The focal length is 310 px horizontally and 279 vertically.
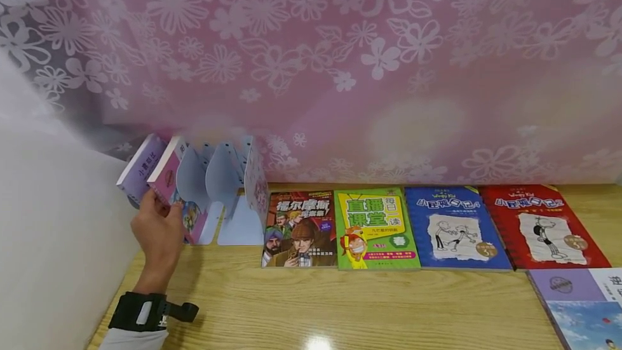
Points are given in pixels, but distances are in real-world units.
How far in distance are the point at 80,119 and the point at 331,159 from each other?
0.437 m

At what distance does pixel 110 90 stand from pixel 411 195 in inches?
23.72

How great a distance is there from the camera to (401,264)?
556 millimetres

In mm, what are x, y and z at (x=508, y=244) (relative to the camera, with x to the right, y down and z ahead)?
(357, 140, 572)

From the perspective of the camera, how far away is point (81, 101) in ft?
1.510

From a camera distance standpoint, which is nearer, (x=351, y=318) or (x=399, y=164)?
(x=351, y=318)

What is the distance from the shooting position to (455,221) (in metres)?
0.611

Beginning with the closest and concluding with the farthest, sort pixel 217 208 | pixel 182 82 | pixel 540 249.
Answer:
pixel 182 82 → pixel 540 249 → pixel 217 208

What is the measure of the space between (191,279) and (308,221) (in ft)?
0.852

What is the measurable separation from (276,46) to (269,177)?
1.066ft

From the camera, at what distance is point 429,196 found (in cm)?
66.6

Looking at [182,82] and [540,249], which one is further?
[540,249]

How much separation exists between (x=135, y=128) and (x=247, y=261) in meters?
0.355

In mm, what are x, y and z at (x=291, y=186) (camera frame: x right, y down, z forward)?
(-46, 30, 716)

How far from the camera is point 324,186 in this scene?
0.706m

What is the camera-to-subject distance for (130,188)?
0.494 m

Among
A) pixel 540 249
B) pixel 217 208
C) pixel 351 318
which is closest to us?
pixel 351 318

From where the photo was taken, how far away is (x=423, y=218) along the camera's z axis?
24.64 inches

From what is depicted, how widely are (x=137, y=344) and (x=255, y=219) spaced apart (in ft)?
1.033

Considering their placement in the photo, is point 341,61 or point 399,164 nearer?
point 341,61

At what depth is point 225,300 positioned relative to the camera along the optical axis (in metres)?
0.526

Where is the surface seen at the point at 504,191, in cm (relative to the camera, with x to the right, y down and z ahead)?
(40.2, 3.9, 66.4)

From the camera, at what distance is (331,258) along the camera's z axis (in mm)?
573
